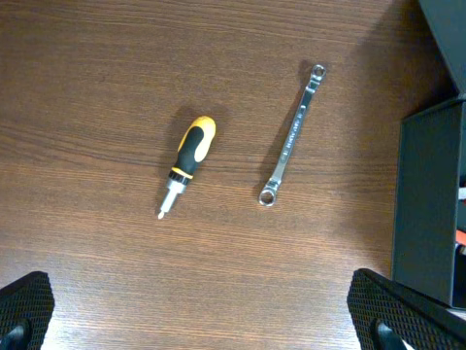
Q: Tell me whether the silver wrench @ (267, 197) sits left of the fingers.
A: No.
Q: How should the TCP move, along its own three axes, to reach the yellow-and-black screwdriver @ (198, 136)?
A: It's 4 millimeters to the left, 35 millimeters down and 239 millimeters forward.
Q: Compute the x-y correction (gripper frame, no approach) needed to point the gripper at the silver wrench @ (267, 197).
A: Aligning the claw with the silver wrench @ (267, 197) in the gripper's own frame takes 72 millimeters to the right and 104 millimeters down.
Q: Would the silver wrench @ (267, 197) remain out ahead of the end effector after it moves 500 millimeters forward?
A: No.
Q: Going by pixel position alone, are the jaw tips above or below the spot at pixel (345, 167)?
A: In the picture, the jaw tips are below the spot at pixel (345, 167).
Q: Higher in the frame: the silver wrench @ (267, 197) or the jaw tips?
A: The silver wrench @ (267, 197) is higher in the frame.
